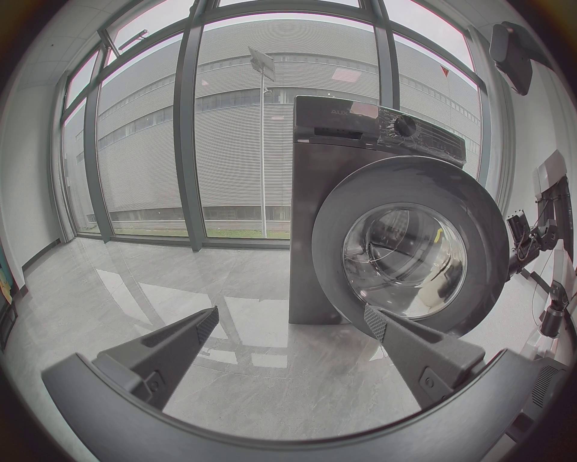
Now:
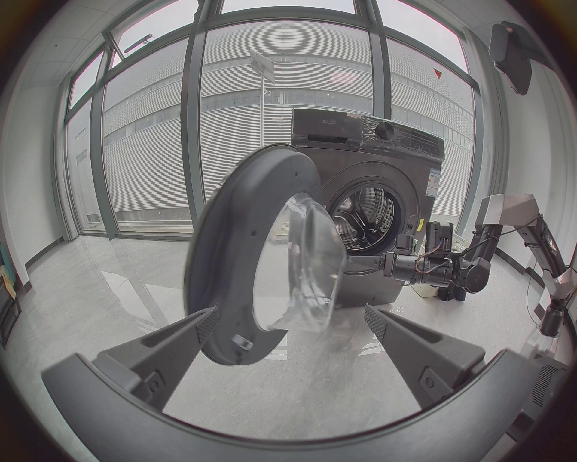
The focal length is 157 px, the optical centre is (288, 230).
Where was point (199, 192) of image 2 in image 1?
[193, 194]
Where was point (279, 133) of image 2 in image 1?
[280, 131]
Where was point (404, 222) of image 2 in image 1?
[421, 233]
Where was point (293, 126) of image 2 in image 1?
[296, 120]
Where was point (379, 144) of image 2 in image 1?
[399, 141]
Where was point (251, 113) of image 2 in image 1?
[249, 110]
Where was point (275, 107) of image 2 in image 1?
[275, 106]
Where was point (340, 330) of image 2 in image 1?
[346, 349]
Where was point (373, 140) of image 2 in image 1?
[393, 137]
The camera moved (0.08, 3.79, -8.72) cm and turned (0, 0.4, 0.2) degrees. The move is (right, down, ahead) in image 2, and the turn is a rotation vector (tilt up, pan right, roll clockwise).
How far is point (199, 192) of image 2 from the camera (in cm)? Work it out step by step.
In image 1: (193, 194)
Lens distortion: too large to triangulate
Estimated depth ≈ 117.9 cm
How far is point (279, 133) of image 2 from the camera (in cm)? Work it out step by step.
In image 1: (280, 131)
Lens distortion: too large to triangulate
Estimated depth ≈ 105.3 cm
